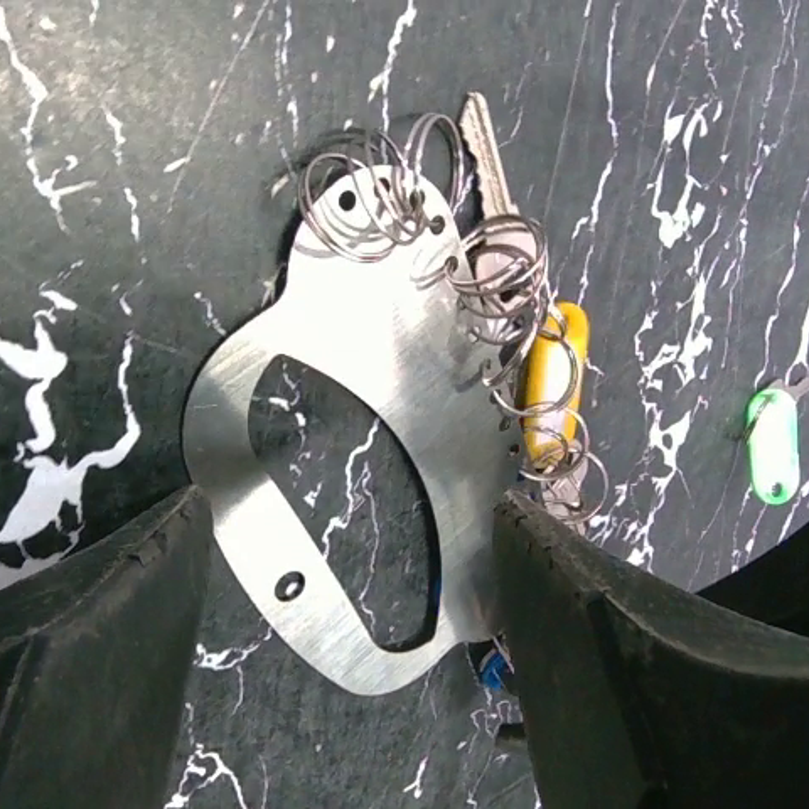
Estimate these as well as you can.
If the green key at (x=771, y=440) started tipping sideways toward the yellow key at (x=551, y=378), which side of the green key at (x=771, y=440), left or right as the camera sees it, would need a brace?
left
Nudging the green key at (x=771, y=440) sideways with fingers on its right side in the camera's view: away from the gripper or toward the gripper?
toward the gripper
Which half of the photo should I crop off to keep the yellow key at (x=551, y=378), left or right?
left
Scanning the photo bottom row first and moving up, which gets encountered earlier, the plain metal key at (x=482, y=144) or the yellow key at (x=551, y=378)?
the yellow key
Which wording, closer to or farther from, turns 'the plain metal key at (x=482, y=144) is ___ the lens than the green key at (x=771, y=440)' into a correct statement?
closer to
